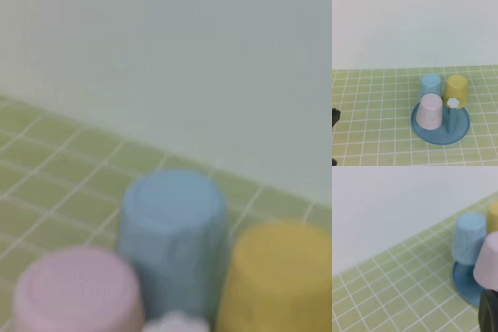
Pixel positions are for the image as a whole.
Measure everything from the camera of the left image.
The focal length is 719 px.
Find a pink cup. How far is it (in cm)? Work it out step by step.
Position in the image: (78, 307)
Opposite edges: (13, 305), (141, 305)
Apparent size = 141 − 13 = 128 px
True size ≈ 6.0 cm
Depth = focal length × true size ÷ apparent size = 719 × 6.0 ÷ 128 = 33.7 cm
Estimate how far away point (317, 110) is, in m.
0.597
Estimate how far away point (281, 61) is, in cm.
59.1
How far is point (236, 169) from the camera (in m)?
0.672
